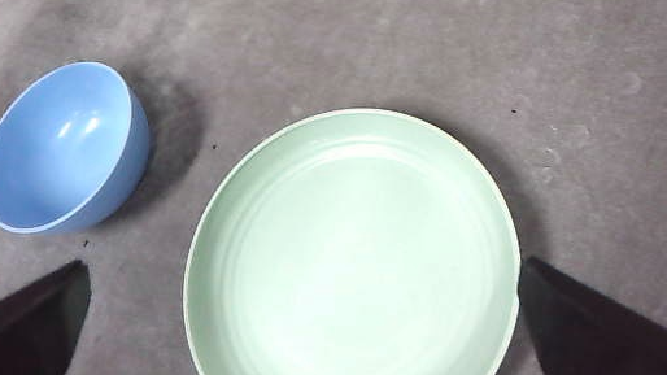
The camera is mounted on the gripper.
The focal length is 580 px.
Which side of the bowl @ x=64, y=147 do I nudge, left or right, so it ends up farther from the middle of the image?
Right
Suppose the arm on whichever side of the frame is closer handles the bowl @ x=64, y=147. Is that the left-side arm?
Yes
